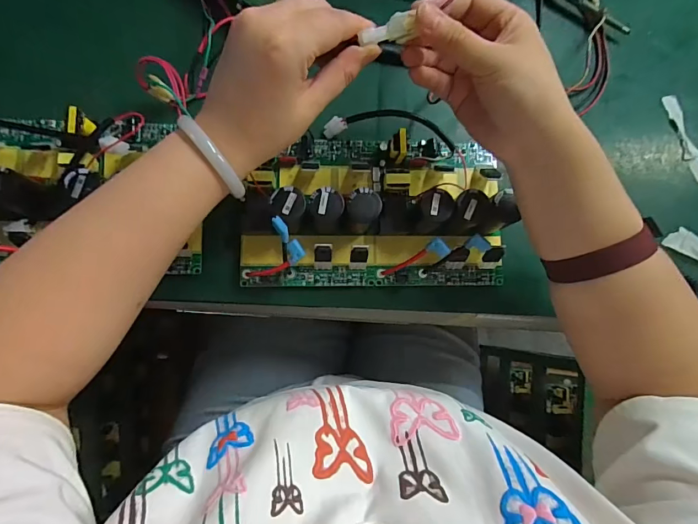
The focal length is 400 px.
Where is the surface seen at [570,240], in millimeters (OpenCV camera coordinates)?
(160, -15, 289)

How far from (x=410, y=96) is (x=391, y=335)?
30.2 centimetres

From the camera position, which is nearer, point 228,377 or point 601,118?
point 601,118

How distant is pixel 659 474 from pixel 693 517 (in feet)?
0.082

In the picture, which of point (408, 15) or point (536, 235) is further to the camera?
point (536, 235)

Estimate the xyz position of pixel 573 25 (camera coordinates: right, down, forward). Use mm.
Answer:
(233, -246, 417)

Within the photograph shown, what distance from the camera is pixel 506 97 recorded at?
258 mm

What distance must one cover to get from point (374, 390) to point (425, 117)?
0.263 m

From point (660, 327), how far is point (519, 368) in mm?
652

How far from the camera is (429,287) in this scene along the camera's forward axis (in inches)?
14.77

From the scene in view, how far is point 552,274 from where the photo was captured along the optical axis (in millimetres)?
315

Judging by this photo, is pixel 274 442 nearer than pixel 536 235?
Yes

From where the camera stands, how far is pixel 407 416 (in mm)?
272

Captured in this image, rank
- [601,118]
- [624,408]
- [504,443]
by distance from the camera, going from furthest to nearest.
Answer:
1. [601,118]
2. [624,408]
3. [504,443]

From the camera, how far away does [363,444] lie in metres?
0.259

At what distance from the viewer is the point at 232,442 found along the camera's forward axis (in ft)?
0.790

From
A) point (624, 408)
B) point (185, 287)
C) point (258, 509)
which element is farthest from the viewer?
point (185, 287)

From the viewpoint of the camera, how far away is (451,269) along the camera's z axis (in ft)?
1.232

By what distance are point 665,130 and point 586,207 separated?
9.18 inches

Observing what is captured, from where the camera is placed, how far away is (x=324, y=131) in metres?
0.380

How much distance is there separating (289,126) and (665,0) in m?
0.475

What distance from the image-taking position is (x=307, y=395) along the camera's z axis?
0.909 ft

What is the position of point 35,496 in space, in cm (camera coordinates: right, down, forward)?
(-14.7, 11.0, 18.8)
